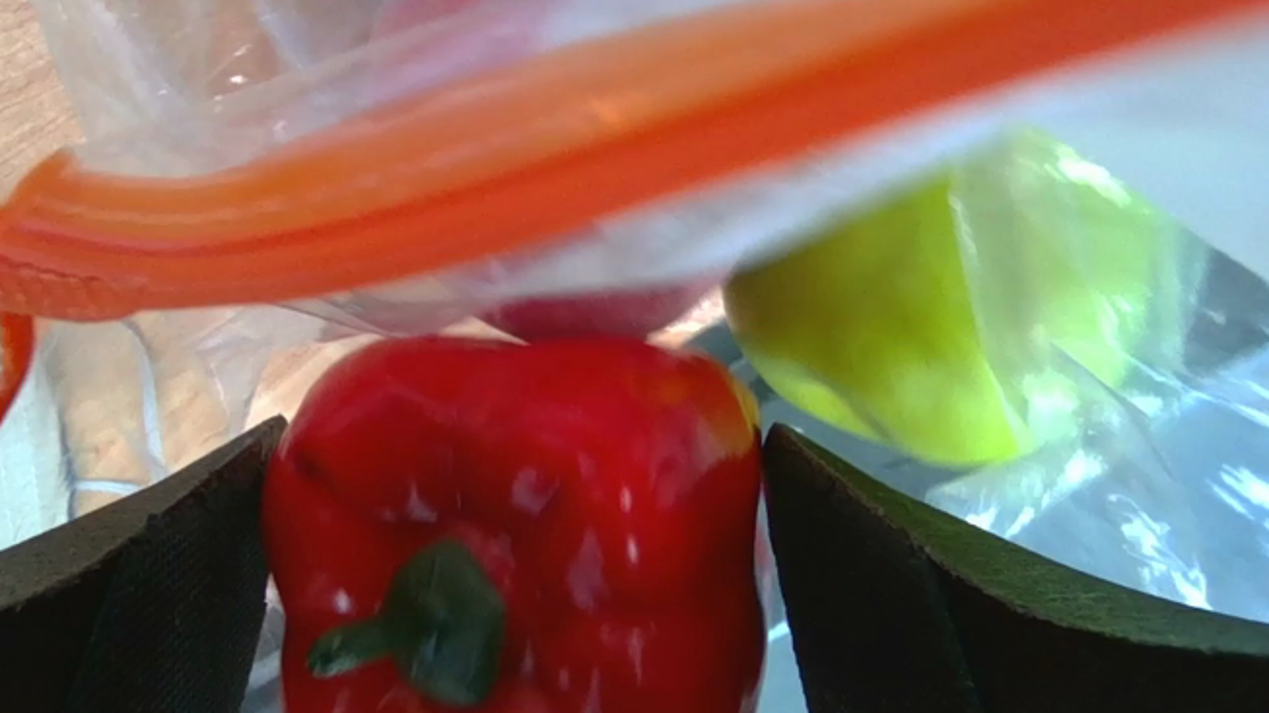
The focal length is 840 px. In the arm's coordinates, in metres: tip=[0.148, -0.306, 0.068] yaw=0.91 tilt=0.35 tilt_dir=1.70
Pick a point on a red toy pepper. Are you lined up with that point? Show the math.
Red toy pepper: at (515, 562)
Spot straight below the gripper: (526, 437)
Error right in the picture ≈ -0.010 m
Error up in the picture ≈ 0.013 m (measured in the arm's xy plane; from this camera angle, the point appears below the landing spot)
Picture right, in the arm's axes = (cos(yaw), sin(yaw)) = (cos(0.91), sin(0.91)) = (0.614, 0.790)
Picture up, in the arm's axes = (-sin(yaw), cos(yaw)) = (-0.790, 0.614)
Move = error right · picture right + error up · picture up = -0.010 · (0.614, 0.790) + 0.013 · (-0.790, 0.614) = (-0.016, 0.000) m
Goal = tip + move = (0.148, -0.306) + (-0.016, 0.000) = (0.132, -0.306) m
Distance to move = √((-0.016)² + 0.000²) = 0.016 m
Lined up (within 0.02 m)? 0.016 < 0.02, so yes
